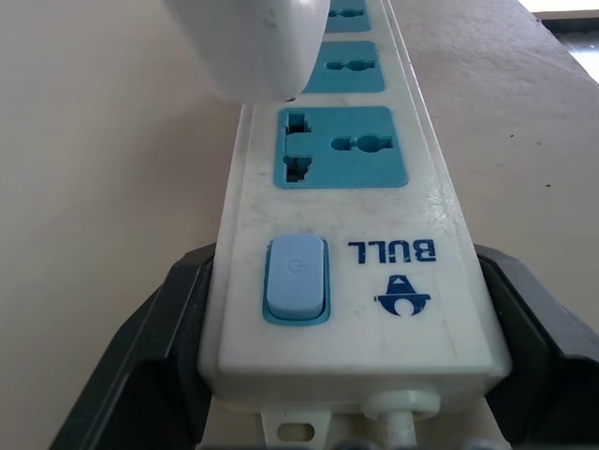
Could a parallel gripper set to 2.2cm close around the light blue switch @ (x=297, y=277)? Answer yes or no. Yes.
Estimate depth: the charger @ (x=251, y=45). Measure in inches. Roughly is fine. 3in.
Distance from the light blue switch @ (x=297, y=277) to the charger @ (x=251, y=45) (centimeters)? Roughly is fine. 5cm.
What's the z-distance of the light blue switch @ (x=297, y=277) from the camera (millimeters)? 70mm.
